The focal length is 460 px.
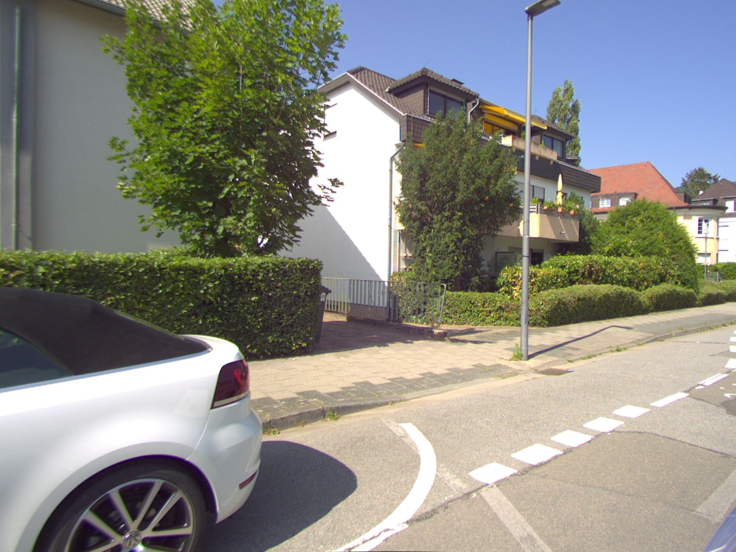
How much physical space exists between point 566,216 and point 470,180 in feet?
24.7

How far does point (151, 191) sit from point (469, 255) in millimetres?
9124

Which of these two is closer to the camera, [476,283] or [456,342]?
[456,342]

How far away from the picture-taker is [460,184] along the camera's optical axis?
42.9 feet

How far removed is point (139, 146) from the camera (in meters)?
7.38

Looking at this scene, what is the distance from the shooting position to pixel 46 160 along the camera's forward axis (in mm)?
9569

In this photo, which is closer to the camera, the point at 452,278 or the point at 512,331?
the point at 512,331

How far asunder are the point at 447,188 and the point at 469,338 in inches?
201

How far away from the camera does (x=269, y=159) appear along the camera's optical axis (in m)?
7.17

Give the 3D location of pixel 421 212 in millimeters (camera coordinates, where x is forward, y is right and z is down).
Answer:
(13742, 1630, -1847)

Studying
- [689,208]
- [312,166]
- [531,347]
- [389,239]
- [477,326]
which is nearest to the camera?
[312,166]

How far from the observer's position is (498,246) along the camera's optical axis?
18840 mm

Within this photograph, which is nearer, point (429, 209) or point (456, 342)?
point (456, 342)

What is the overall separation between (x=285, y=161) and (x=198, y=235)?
1822mm

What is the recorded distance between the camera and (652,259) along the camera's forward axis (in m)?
17.5

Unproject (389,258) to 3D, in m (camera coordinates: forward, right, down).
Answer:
(16.06, 0.79, -0.60)

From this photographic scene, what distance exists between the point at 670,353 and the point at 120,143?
10.1 meters

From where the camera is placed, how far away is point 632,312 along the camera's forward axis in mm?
14741

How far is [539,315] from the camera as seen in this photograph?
1169cm

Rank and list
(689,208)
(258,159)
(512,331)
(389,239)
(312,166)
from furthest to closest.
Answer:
(689,208) → (389,239) → (512,331) → (312,166) → (258,159)

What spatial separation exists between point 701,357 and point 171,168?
941 cm

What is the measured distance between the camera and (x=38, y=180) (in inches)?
373

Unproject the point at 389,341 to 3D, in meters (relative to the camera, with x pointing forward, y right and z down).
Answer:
(8.69, 0.42, 1.20)
